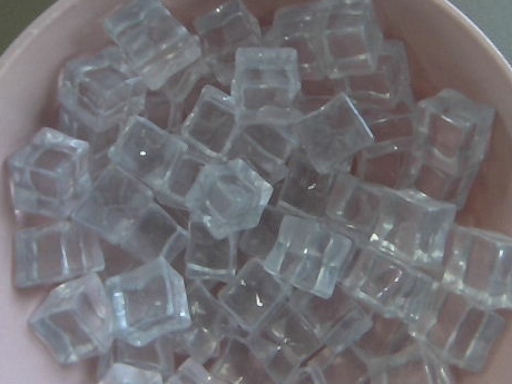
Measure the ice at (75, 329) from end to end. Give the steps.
True span ≈ 2.8 cm
Endpoints: (59, 286), (86, 358)
Span in pixels = √((86 - 59)² + (358 - 286)²) = 77 px
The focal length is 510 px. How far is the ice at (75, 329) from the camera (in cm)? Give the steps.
Distance from the camera = focal length × true span / span in pixels = 510 × 2.8 / 77 = 18.5 cm
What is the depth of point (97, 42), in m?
0.181
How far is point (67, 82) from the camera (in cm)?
18.1
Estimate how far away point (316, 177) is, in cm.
21.2
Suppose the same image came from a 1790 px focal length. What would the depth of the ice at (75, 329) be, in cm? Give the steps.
Distance from the camera = focal length × true span / span in pixels = 1790 × 2.8 / 77 = 65.1 cm
